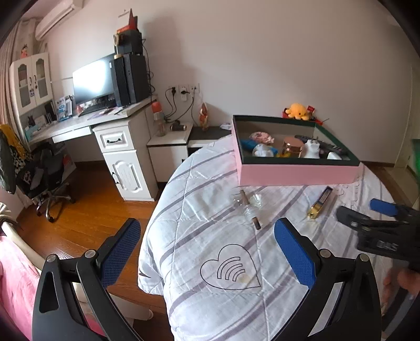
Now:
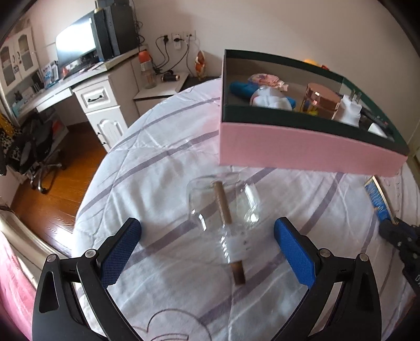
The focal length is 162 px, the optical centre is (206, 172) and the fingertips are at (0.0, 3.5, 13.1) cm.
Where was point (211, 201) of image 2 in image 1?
[239, 199]
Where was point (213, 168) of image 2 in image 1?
[236, 186]
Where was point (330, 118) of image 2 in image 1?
[297, 157]
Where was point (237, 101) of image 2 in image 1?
[246, 153]
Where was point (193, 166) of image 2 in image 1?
[226, 186]
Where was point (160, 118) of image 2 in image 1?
[200, 163]
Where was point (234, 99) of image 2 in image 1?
[244, 152]
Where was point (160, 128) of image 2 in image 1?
[202, 168]
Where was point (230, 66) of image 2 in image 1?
[238, 127]
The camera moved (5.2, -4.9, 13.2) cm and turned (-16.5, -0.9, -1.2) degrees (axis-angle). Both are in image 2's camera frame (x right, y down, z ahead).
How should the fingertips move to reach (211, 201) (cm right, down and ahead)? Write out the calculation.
Match in image 1: (239, 199)
Lens distortion: small
With the camera's turn undone = (239, 199) rotated by (16.5, 0.9, 1.2) degrees = (241, 153)
Disparity in y = 153 - 201 = -48 px
Pixels from centre = 153 - 172 = -19 px
Depth = (focal length * move down - pixels from centre * move ahead) / disparity = (162 * (-4.9) - (-19) * 13.2) / (-48) = (-793.8 - (-250.8)) / (-48) = -543 / (-48) = 11.3 cm
Right of the camera = (x - centre x) * depth / focal length = (211 - 206) * 11.3 / 162 = 0.3 cm
Down from the camera = (y - centre y) * depth / focal length = (201 - 172) * 11.3 / 162 = 2.0 cm
Offset = (right, down, depth) - fingertips = (0.3, 2.0, 11.3) - (0.0, 3.5, 13.1) = (0.3, -1.5, -1.8) cm
If I closed now, would that point be between the fingertips? no
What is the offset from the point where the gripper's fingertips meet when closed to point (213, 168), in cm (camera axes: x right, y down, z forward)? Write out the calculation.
Match in image 1: (236, 186)
Lens distortion: small
With the camera's turn undone = (236, 186) rotated by (16.5, 0.9, 1.2) degrees = (239, 140)
Disparity in y = 140 - 168 = -28 px
Pixels from centre = 140 - 172 = -32 px
Depth = (focal length * move down - pixels from centre * move ahead) / disparity = (162 * (-4.9) - (-32) * 13.2) / (-28) = (-793.8 - (-422.4)) / (-28) = -371.4 / (-28) = 13.3 cm
Right of the camera = (x - centre x) * depth / focal length = (213 - 206) * 13.3 / 162 = 0.6 cm
Down from the camera = (y - centre y) * depth / focal length = (168 - 172) * 13.3 / 162 = -0.3 cm
Offset = (right, down, depth) - fingertips = (0.6, -0.3, 13.3) - (0.0, 3.5, 13.1) = (0.6, -3.8, 0.2) cm
If I closed now, would that point be between the fingertips? no
